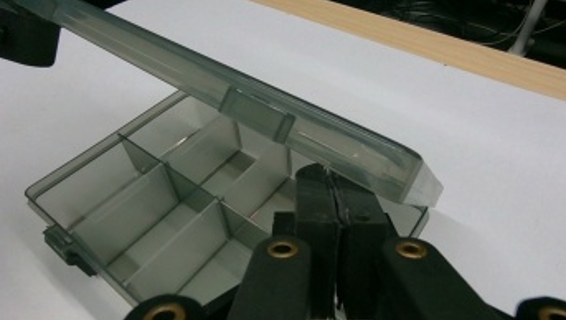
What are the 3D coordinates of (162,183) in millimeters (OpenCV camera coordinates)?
(-76, 15, 229)

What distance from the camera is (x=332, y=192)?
77mm

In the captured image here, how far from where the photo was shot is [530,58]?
1453mm

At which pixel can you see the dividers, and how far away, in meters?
(154,197), 0.228 meters

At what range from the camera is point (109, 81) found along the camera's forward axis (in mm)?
362

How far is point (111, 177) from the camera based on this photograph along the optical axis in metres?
0.252

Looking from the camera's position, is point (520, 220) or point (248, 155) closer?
point (520, 220)

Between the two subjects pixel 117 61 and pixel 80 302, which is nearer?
pixel 80 302

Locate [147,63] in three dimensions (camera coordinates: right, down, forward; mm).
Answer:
(-46, -33, 125)

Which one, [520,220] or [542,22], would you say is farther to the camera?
[542,22]

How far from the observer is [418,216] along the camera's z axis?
0.623 feet

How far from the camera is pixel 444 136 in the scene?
283mm

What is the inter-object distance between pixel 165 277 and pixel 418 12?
6.152ft

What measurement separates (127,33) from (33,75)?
319 millimetres

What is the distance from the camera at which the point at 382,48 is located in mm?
378

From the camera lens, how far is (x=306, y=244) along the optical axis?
0.215 ft

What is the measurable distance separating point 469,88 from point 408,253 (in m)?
0.311

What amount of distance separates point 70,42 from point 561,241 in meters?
0.500
